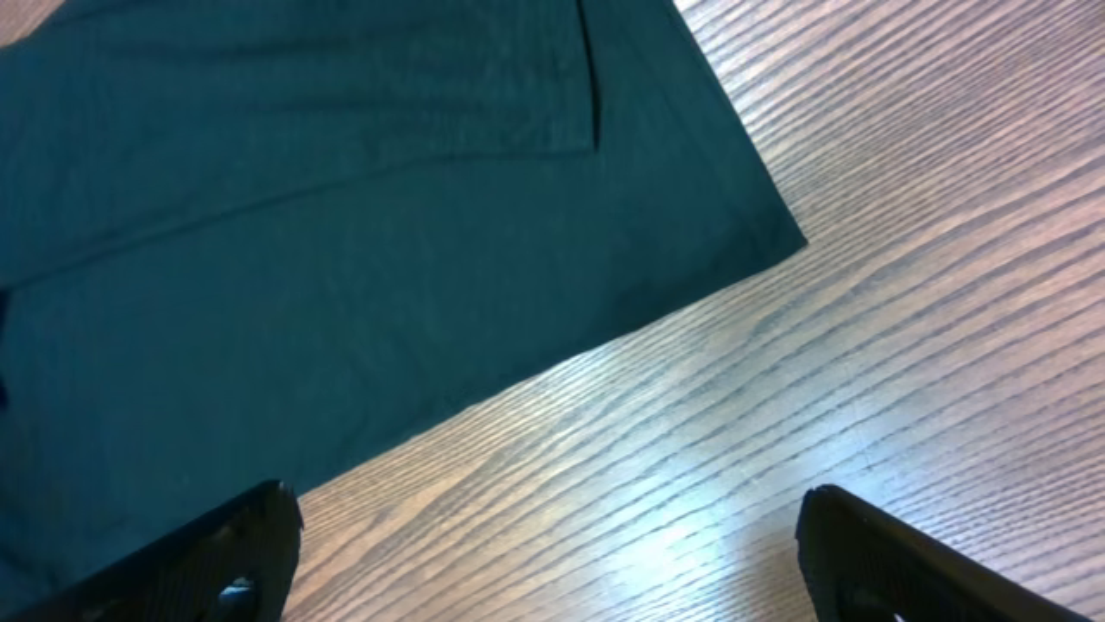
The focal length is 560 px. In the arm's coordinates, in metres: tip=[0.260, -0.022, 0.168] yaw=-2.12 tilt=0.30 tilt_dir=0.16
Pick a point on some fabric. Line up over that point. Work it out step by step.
Fabric: at (354, 201)
Spot straight below the gripper: (624, 308)
Error right in the image: about -0.139 m
Error up in the image: about 0.050 m
Image right, in the arm's axes = (cos(yaw), sin(yaw)) = (cos(-2.12), sin(-2.12)) = (-0.522, -0.853)
Image up, in the arm's axes = (-sin(yaw), cos(yaw)) = (0.853, -0.522)
Move = error right * image right + error up * image up = -0.139 * (-0.522, -0.853) + 0.050 * (0.853, -0.522) = (0.115, 0.092) m
Goal = tip + move = (0.260, -0.022) + (0.115, 0.092) = (0.375, 0.070) m
Length of the move = sqrt(0.115^2 + 0.092^2) = 0.147 m
Lined up to begin with (within 0.02 m)? 0.147 >= 0.02, so no
